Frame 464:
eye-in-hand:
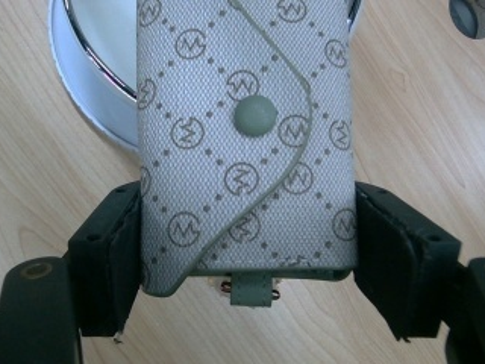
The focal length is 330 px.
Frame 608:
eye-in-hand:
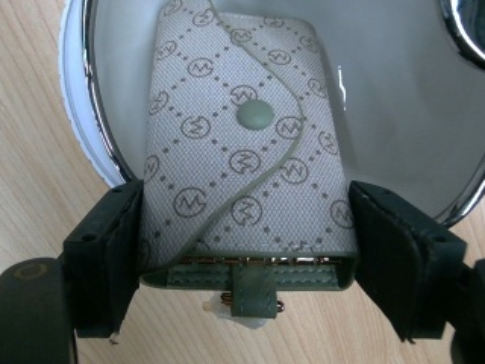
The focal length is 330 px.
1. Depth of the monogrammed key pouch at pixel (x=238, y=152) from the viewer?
87mm
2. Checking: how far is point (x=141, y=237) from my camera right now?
82mm
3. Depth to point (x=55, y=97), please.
152mm
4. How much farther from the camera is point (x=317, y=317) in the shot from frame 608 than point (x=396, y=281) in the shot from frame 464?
146mm
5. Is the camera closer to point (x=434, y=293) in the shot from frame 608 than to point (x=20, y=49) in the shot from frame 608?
yes
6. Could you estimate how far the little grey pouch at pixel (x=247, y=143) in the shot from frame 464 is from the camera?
82mm
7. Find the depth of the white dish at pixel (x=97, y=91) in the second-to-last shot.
187mm
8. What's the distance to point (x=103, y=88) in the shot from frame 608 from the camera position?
98mm
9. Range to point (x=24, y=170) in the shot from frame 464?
186mm
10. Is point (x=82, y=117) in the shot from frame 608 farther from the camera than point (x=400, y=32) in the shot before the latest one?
no
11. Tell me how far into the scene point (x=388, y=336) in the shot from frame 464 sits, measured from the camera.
250mm
